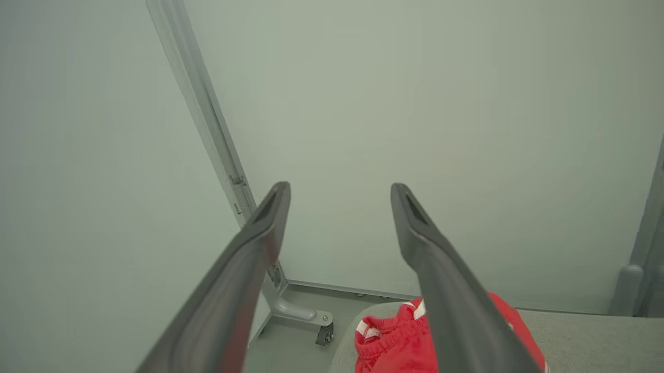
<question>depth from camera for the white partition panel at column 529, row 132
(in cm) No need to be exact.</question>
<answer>48cm</answer>
